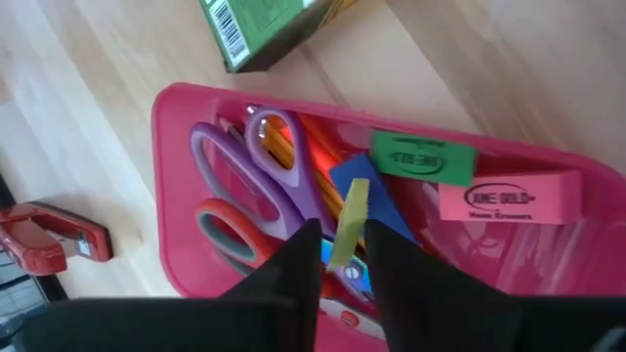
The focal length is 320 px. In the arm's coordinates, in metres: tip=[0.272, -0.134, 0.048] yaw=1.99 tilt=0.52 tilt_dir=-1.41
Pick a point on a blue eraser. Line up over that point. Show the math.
Blue eraser: pixel (384, 211)
Spot straight below the gripper: (382, 203)
Offset right in the image ~ 0.002 m
Offset up in the image ~ -0.004 m
Image right, in the arm's axes = (cos(yaw), sin(yaw)) = (cos(1.99), sin(1.99)) = (-0.407, 0.913)
Image up, in the arm's axes = (-sin(yaw), cos(yaw)) = (-0.913, -0.407)
Move = offset right * image right + offset up * image up = 0.002 * (-0.407, 0.913) + (-0.004) * (-0.913, -0.407) = (0.003, 0.003) m
New position = tip + move = (0.272, -0.134) + (0.003, 0.003) = (0.275, -0.131) m
Distance to move = sqrt(0.003**2 + 0.003**2) = 0.004 m
Lined up already (within 0.02 m)? 0.004 < 0.02, so yes
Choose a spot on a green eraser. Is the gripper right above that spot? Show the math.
Green eraser: pixel (421, 159)
Spot straight below the gripper: (382, 203)
Offset right in the image ~ 0.016 m
Offset up in the image ~ 0.020 m
Image right, in the arm's axes = (cos(yaw), sin(yaw)) = (cos(1.99), sin(1.99)) = (-0.407, 0.913)
Image up, in the arm's axes = (-sin(yaw), cos(yaw)) = (-0.913, -0.407)
Move = offset right * image right + offset up * image up = 0.016 * (-0.407, 0.913) + 0.020 * (-0.913, -0.407) = (-0.025, 0.006) m
New position = tip + move = (0.272, -0.134) + (-0.025, 0.006) = (0.247, -0.128) m
Distance to move = sqrt((-0.025)**2 + 0.006**2) = 0.026 m
Lined up (within 0.02 m)? 0.026 >= 0.02, so no
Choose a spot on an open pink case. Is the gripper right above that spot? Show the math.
Open pink case: pixel (548, 264)
Spot straight below the gripper: (382, 203)
Offset right in the image ~ 0.068 m
Offset up in the image ~ -0.020 m
Image right, in the arm's axes = (cos(yaw), sin(yaw)) = (cos(1.99), sin(1.99)) = (-0.407, 0.913)
Image up, in the arm's axes = (-sin(yaw), cos(yaw)) = (-0.913, -0.407)
Move = offset right * image right + offset up * image up = 0.068 * (-0.407, 0.913) + (-0.020) * (-0.913, -0.407) = (-0.009, 0.070) m
New position = tip + move = (0.272, -0.134) + (-0.009, 0.070) = (0.263, -0.064) m
Distance to move = sqrt((-0.009)**2 + 0.070**2) = 0.071 m
Lined up (within 0.02 m)? 0.071 >= 0.02, so no
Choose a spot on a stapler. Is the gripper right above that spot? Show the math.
Stapler: pixel (51, 236)
Spot straight below the gripper: (382, 203)
Offset right in the image ~ -0.336 m
Offset up in the image ~ -0.080 m
Image right, in the arm's axes = (cos(yaw), sin(yaw)) = (cos(1.99), sin(1.99)) = (-0.407, 0.913)
Image up, in the arm's axes = (-sin(yaw), cos(yaw)) = (-0.913, -0.407)
Move = offset right * image right + offset up * image up = -0.336 * (-0.407, 0.913) + (-0.080) * (-0.913, -0.407) = (0.210, -0.274) m
New position = tip + move = (0.272, -0.134) + (0.210, -0.274) = (0.482, -0.408) m
Distance to move = sqrt(0.210**2 + (-0.274)**2) = 0.345 m
Lined up (within 0.02 m)? 0.345 >= 0.02, so no
